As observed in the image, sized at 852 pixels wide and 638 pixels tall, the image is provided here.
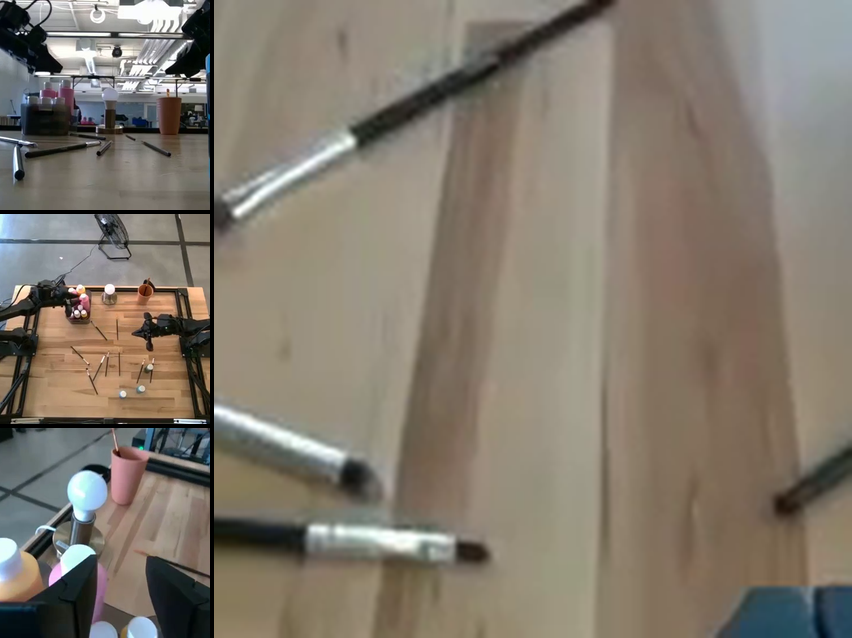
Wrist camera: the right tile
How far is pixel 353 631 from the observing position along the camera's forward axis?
0.917 feet

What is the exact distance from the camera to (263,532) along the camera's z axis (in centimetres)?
29.5

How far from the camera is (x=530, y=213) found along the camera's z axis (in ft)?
1.21

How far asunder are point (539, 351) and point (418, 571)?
6.7 centimetres

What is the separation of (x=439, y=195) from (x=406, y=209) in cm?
1.0

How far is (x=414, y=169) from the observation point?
0.39m

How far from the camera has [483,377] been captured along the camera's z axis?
32.7 cm

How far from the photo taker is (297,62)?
0.43 metres

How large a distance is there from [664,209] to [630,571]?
116mm

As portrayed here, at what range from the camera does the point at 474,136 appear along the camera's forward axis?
0.40 metres

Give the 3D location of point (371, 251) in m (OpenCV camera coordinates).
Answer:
(-0.039, -0.017, 0.363)

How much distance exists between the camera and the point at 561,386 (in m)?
0.32

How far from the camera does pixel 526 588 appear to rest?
28.4cm

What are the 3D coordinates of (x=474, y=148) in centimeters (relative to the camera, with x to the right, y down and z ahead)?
(-1.4, -4.6, 39.0)

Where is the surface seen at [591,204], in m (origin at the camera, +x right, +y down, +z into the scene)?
(0.016, -0.030, 0.371)
